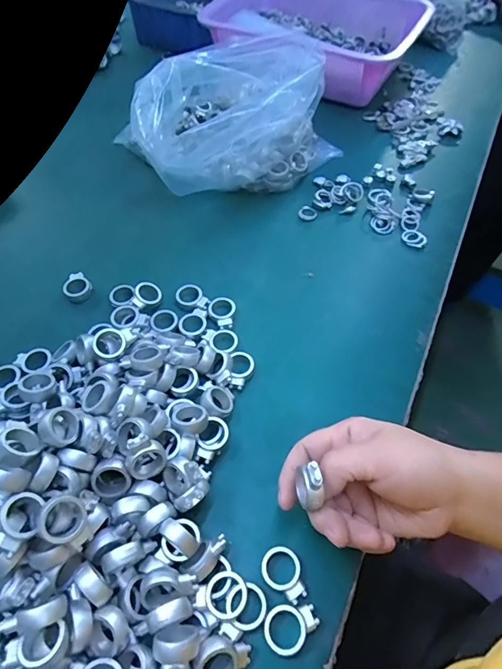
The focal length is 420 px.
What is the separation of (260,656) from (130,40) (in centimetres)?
87.9

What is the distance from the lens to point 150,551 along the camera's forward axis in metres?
0.273

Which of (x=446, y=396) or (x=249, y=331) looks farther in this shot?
(x=446, y=396)

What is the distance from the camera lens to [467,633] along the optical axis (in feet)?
1.173

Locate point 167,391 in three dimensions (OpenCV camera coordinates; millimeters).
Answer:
(-68, 46, 341)

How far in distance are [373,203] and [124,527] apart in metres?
0.422

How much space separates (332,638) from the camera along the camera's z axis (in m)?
0.264

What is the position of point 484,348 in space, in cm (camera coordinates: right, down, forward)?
(66.6, 4.0, 120.0)

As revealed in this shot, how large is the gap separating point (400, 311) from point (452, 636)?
0.951 ft

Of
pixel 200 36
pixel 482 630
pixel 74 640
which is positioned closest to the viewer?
pixel 74 640

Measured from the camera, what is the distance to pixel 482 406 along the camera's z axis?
1090 millimetres

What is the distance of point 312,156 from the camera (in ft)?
1.743

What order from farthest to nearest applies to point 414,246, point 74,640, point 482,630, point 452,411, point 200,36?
1. point 452,411
2. point 200,36
3. point 414,246
4. point 482,630
5. point 74,640

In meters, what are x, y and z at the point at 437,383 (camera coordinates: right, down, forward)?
(0.499, 0.130, 1.124)

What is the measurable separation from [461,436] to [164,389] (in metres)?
0.934

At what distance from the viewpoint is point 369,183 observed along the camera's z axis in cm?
51.8

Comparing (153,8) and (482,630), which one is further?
(153,8)

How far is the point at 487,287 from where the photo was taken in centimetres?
115.4

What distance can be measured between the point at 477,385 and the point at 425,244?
0.832 metres

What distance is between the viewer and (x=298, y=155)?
513mm

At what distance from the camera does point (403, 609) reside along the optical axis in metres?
0.391

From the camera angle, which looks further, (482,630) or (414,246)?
(414,246)

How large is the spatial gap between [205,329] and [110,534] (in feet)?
0.612
